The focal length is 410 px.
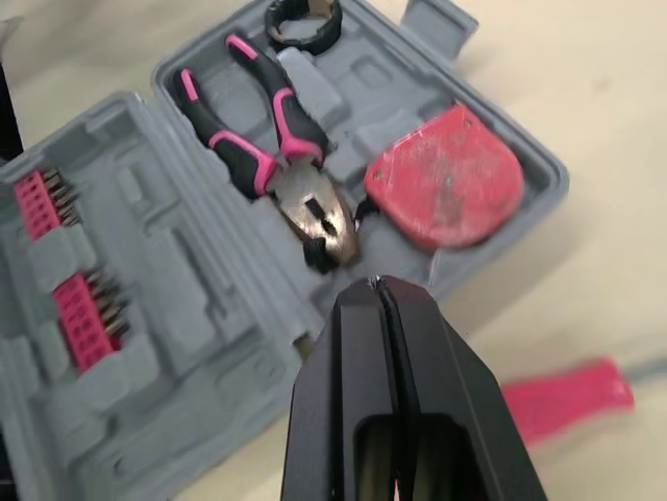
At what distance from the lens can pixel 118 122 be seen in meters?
0.229

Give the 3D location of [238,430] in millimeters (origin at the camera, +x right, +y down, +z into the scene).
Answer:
(-37, 65, 148)

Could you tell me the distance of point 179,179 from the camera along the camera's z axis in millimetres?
201

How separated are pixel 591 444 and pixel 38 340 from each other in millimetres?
234

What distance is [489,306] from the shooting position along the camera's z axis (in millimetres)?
157

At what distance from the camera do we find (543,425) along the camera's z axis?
132 mm

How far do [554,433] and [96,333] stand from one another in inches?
7.32

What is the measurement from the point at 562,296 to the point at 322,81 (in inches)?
5.91

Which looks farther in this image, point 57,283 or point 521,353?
point 57,283

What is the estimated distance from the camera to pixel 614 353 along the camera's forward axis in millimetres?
141

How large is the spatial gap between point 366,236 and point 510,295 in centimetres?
6.2

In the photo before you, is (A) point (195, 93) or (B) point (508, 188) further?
(A) point (195, 93)

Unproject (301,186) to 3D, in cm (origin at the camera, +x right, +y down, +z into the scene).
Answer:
(-1.6, -3.0, 18.4)

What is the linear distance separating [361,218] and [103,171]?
0.155 meters

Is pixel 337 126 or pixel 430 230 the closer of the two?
pixel 430 230

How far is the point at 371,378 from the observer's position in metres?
0.061

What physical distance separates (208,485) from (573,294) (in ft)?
0.512

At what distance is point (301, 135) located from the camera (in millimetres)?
190

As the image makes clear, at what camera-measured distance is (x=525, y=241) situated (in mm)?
166

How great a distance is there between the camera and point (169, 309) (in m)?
0.177

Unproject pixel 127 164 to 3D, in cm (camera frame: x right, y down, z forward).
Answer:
(-11.8, -5.0, 22.5)
